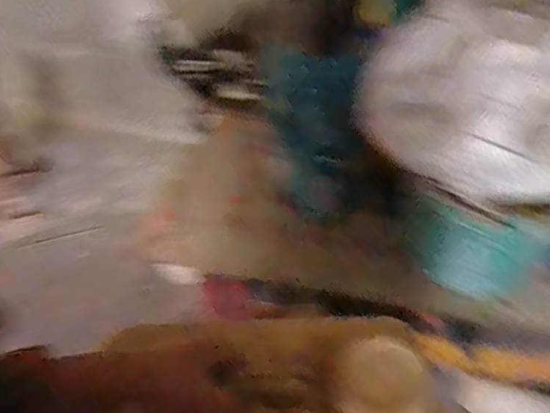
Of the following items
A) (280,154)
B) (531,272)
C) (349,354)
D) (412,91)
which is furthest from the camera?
(280,154)

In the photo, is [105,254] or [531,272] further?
[105,254]

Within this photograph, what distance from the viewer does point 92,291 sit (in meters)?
1.620

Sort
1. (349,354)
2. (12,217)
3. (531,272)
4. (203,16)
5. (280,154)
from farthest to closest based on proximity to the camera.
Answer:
(12,217), (203,16), (280,154), (531,272), (349,354)

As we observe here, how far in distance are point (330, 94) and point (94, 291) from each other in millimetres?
1053

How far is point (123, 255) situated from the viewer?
5.206 ft

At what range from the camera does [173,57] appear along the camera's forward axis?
118.2 cm

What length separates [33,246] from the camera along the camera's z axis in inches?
61.17

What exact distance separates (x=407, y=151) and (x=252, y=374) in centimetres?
47.6

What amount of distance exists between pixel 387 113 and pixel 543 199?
0.297 metres

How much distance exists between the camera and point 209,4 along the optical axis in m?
1.244

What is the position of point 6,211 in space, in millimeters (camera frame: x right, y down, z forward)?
(-877, 17, 1680)

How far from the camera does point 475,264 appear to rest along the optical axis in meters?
0.990

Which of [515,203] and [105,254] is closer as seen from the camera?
[515,203]

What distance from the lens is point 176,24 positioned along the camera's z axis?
121.6cm

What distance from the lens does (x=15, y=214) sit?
1693 mm

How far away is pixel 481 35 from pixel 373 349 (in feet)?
1.689

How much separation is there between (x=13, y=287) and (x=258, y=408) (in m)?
1.335

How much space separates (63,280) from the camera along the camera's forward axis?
5.152 ft

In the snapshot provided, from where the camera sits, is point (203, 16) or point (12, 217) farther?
point (12, 217)

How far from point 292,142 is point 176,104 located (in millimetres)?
557

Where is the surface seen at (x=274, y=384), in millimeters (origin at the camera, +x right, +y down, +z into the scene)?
(0, 161, 447)

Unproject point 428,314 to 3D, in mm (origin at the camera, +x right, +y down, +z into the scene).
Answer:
(337, 236, 1061)
